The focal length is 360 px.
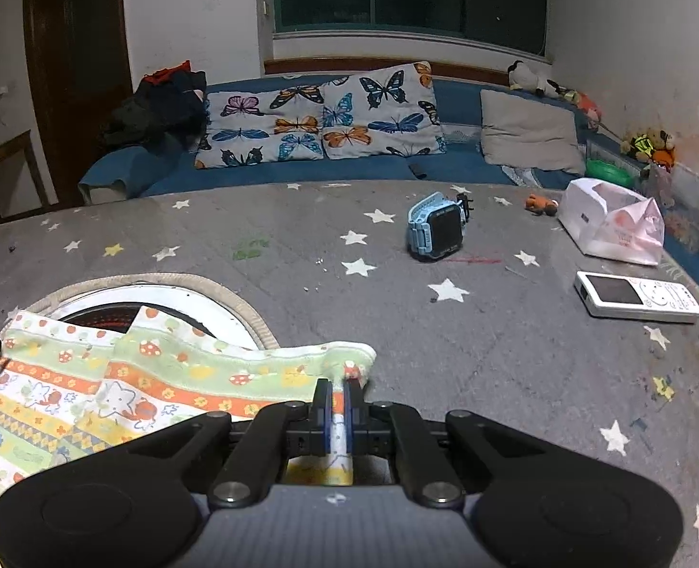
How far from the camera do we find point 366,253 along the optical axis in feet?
0.97

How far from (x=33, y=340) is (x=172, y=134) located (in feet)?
4.98

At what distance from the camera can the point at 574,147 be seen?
1.56 meters

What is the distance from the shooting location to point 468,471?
0.223ft

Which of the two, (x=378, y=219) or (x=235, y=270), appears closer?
(x=235, y=270)

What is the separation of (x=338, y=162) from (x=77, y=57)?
1872 mm

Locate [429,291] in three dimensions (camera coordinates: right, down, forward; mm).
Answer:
(58, 5, 255)

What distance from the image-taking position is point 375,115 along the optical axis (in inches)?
61.65

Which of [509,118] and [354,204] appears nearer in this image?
[354,204]

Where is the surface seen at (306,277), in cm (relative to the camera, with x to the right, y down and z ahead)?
(-3.2, -0.5, 26.8)

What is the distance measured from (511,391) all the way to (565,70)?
282.4 centimetres

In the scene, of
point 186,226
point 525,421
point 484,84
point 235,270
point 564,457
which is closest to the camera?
point 564,457

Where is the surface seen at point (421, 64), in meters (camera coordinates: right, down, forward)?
(0.359, -1.081, 1.491)

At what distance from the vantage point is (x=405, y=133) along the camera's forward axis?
5.195 feet

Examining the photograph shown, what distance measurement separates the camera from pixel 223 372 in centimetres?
17.9

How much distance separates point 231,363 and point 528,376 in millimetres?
174

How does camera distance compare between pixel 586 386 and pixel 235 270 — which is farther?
pixel 235 270

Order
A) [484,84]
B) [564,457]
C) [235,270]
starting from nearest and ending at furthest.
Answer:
[564,457] → [235,270] → [484,84]

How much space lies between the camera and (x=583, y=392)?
17.7 cm

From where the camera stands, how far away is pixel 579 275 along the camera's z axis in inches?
9.96

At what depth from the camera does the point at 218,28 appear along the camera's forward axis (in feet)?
4.77

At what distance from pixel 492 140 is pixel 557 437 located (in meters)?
1.80

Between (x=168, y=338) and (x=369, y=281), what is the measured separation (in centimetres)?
14.7
